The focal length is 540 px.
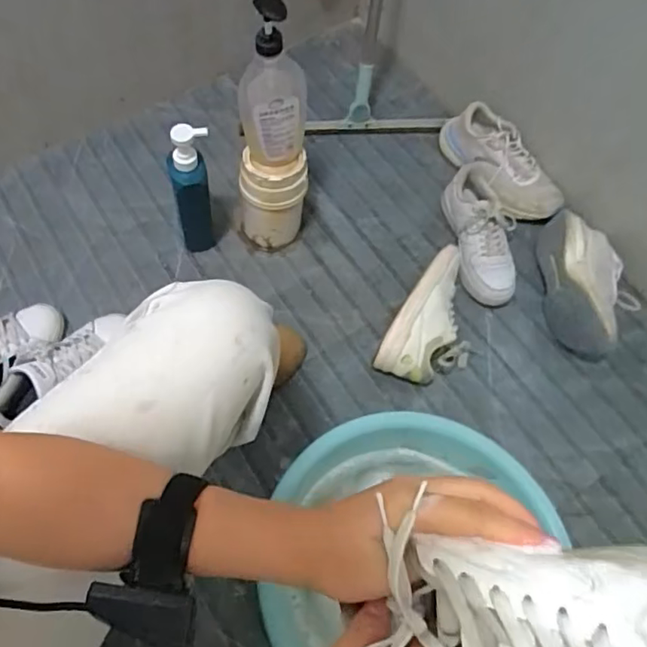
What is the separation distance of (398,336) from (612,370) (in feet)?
1.16

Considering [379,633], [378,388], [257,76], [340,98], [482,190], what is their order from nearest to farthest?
1. [379,633]
2. [257,76]
3. [378,388]
4. [482,190]
5. [340,98]

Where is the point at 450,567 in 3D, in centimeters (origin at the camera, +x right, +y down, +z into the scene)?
(6.5, 12.6, 29.7)

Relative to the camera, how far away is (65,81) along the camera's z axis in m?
0.86

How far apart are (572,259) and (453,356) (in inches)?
9.85

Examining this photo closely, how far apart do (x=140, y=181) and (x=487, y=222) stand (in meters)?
0.60

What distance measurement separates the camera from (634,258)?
0.96 metres

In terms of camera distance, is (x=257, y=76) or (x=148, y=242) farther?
(x=148, y=242)

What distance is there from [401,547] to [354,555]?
2.7 centimetres

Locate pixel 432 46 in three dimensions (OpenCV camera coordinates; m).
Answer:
(0.190, -0.492, 0.977)

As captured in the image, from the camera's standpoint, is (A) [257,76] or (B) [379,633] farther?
(A) [257,76]

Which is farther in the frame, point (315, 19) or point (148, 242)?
point (315, 19)

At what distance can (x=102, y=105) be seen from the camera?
0.93m

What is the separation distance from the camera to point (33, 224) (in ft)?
2.93

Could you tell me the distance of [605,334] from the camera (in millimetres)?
874

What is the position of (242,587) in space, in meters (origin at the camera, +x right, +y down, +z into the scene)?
(-0.107, 0.345, 0.714)

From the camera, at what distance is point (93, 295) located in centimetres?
84.7

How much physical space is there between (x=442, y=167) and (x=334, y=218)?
22.1 centimetres

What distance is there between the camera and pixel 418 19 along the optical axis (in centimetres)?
95.5

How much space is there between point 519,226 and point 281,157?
1.450 ft

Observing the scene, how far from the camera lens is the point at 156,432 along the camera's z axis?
1.248 feet

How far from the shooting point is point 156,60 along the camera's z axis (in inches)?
42.05

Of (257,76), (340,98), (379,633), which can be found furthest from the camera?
(340,98)
